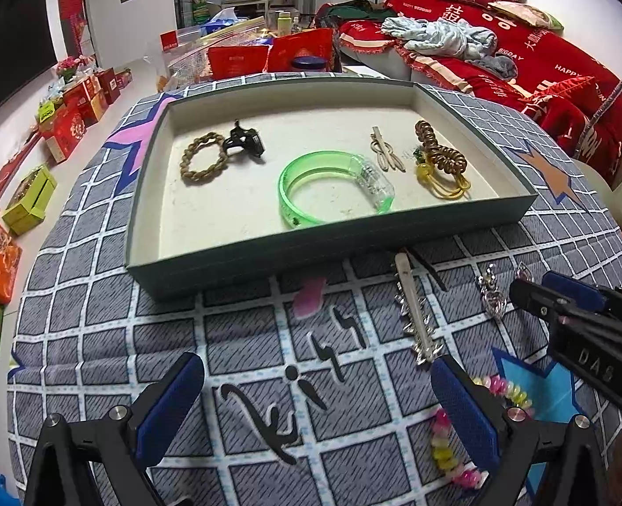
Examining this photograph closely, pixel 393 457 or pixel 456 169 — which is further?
pixel 456 169

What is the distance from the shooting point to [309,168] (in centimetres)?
19.1

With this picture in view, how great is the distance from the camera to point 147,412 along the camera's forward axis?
62 mm

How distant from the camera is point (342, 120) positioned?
253mm

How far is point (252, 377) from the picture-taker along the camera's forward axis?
11.6 centimetres

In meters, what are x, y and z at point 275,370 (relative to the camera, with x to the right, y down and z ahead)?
(-0.017, 0.055, 0.119)

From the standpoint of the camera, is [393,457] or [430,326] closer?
[393,457]

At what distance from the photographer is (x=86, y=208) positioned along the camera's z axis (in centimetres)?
18.3

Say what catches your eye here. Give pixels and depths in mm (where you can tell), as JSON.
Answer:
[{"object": "bead bracelet", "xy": [443, 453]}, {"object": "green bangle", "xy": [335, 187]}, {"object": "shallow green tray", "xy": [268, 262], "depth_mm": 137}, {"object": "red sofa", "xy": [533, 64]}, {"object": "silver hair clip", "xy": [414, 314], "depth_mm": 133}, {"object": "braided bracelet", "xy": [201, 161]}]

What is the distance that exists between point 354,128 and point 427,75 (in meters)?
1.283

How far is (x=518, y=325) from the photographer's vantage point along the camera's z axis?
0.443 feet

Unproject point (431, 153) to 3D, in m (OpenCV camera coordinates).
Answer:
(0.099, -0.085, 0.199)

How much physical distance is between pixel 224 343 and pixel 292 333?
0.114 feet

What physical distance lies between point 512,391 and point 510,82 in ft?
5.477

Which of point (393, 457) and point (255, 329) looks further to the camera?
point (255, 329)

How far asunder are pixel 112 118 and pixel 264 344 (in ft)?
7.958

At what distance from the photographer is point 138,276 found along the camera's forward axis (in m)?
0.114

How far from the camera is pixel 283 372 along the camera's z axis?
0.118 metres
